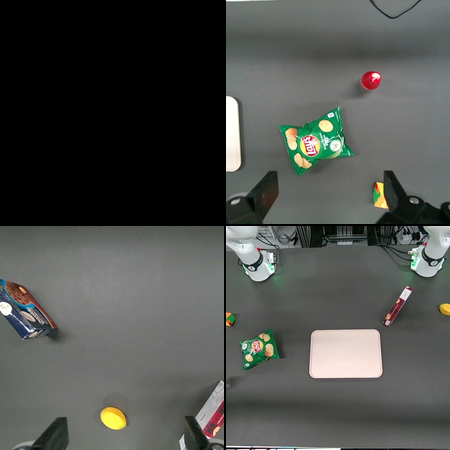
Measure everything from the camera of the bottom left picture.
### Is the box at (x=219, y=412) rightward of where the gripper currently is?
Yep.

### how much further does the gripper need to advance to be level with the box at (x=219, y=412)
0.336 m.

